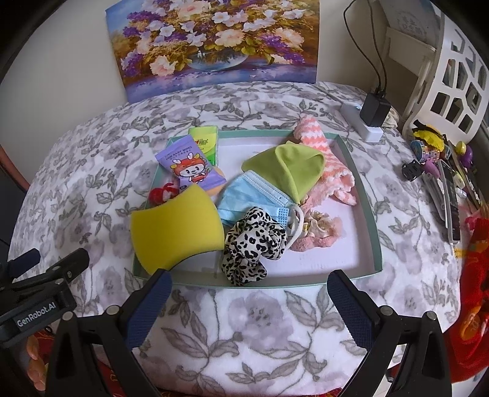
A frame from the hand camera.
If this photo were printed on clear film and viewed from the back, would the pink-and-white fluffy sock near [336, 181] be on the left or right of the leopard-print scrunchie?

left

Shove the leopard-print scrunchie away from the pink-and-white fluffy sock near [336, 181]: does it go left or right in this picture?

left

